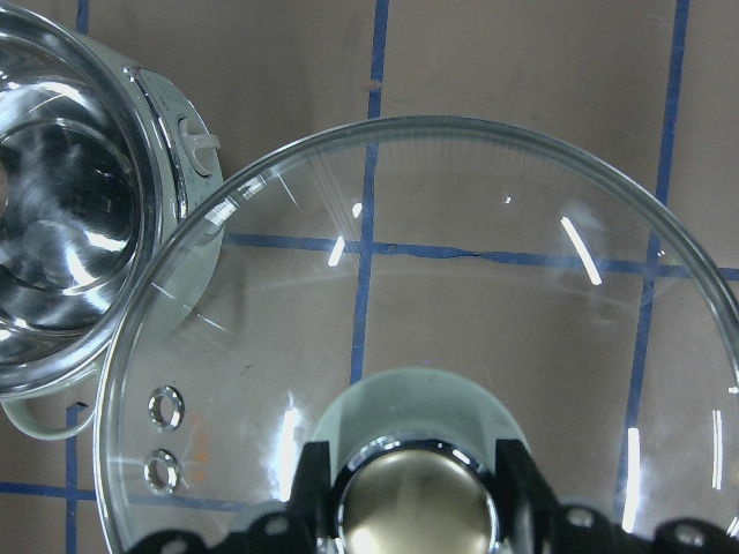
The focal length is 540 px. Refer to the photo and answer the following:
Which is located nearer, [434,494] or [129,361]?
[434,494]

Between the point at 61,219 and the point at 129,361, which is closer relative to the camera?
the point at 129,361

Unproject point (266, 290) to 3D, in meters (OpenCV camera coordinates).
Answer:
(-0.088, 0.011, 0.449)

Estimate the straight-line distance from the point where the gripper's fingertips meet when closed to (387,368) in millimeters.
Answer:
289

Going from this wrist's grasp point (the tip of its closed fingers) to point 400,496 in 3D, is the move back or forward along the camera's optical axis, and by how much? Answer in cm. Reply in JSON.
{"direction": "back", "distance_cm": 2.5}

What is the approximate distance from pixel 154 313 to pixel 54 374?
0.514 ft

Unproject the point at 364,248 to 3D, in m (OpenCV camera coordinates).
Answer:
(-0.006, -0.023, 0.444)

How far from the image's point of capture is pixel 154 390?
23.0 centimetres

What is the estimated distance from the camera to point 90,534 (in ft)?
1.566

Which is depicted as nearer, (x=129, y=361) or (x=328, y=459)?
(x=328, y=459)

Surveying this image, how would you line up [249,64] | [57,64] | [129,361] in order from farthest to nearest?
1. [249,64]
2. [57,64]
3. [129,361]

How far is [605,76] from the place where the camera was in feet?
1.386

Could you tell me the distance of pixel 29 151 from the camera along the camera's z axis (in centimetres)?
39.9

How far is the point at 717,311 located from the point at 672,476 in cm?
31.2

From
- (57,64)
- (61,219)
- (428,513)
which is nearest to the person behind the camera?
(428,513)

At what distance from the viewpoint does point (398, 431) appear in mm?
144

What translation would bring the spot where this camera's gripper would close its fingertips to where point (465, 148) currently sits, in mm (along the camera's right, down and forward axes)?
(26, -110, 58)

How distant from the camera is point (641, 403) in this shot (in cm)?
44.6

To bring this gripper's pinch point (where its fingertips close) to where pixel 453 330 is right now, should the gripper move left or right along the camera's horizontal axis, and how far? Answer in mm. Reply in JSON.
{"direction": "right", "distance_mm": 56}

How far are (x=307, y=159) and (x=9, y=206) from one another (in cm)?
31.3

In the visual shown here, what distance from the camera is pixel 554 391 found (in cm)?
44.8

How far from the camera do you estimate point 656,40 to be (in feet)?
1.373

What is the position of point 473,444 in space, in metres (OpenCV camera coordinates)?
(0.028, 0.046, 0.149)

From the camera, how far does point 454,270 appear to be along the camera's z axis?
17.40 inches

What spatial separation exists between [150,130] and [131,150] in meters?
0.017

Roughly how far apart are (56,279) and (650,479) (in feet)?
1.650

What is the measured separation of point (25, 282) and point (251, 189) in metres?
0.292
